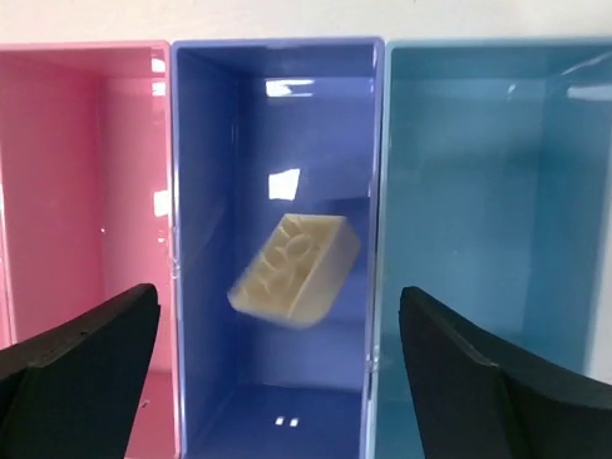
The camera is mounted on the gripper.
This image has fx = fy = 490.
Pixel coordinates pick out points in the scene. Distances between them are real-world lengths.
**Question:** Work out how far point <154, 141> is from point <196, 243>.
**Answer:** Around 7.9 centimeters.

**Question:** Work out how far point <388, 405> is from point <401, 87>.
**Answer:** Around 15.5 centimeters.

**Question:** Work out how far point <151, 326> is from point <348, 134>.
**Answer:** Around 13.3 centimeters.

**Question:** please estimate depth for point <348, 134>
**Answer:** Around 23.3 centimeters.

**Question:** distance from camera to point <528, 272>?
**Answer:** Around 23.0 centimeters.

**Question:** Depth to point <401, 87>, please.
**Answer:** Around 22.6 centimeters.

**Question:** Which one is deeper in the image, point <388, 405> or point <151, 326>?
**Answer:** Point <388, 405>.

